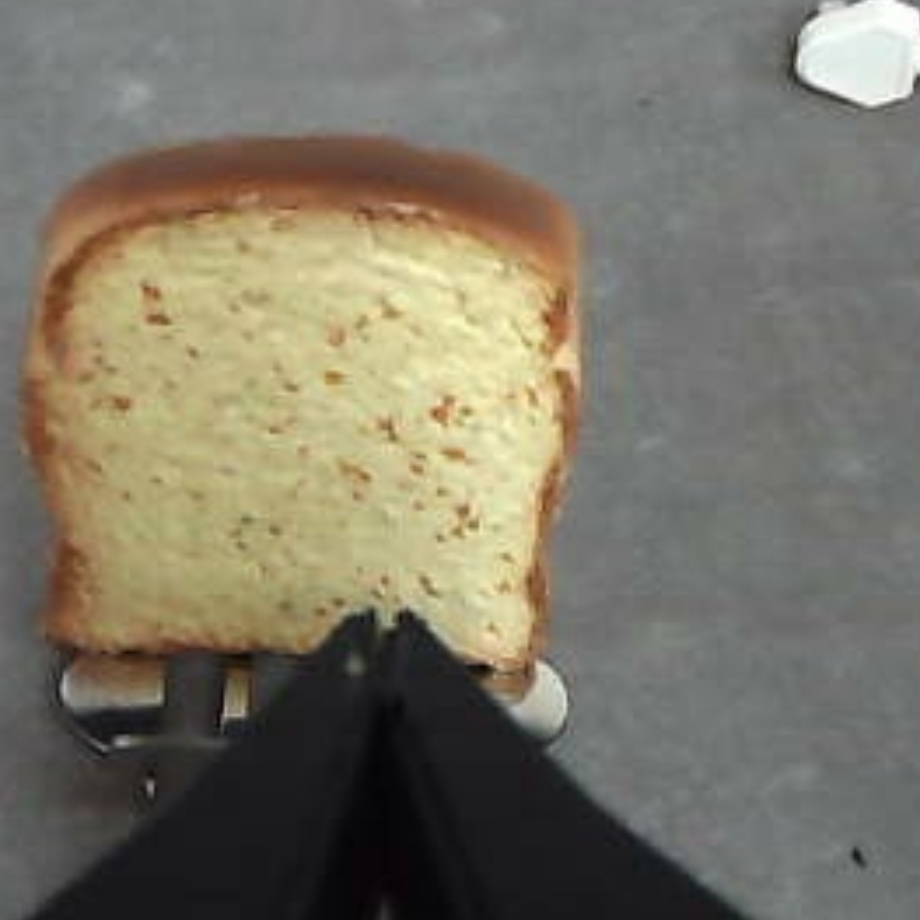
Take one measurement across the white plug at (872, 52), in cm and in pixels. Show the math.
Physical span ≈ 3.7 cm
Endpoints: (815, 14), (914, 80)
Apparent span = sqrt((914 - 815)^2 + (80 - 14)^2) = 119 px
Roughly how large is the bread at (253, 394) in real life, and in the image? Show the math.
Physical span ≈ 10.6 cm
Endpoints: (24, 383), (577, 410)
Apparent span = sqrt((577 - 24)^2 + (410 - 383)^2) = 554 px
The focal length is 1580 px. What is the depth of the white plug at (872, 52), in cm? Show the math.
Depth = focal length * physical span / apparent span = 1580 * 3.7 / 119 = 49.1 cm
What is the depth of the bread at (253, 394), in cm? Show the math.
Depth = focal length * physical span / apparent span = 1580 * 10.6 / 554 = 30.2 cm
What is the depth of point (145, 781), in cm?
35.3
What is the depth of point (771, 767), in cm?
36.7
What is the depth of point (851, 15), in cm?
49.9
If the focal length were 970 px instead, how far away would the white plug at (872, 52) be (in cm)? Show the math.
Depth = focal length * physical span / apparent span = 970 * 3.7 / 119 = 30.2 cm
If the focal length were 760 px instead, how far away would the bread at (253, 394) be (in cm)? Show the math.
Depth = focal length * physical span / apparent span = 760 * 10.6 / 554 = 14.5 cm
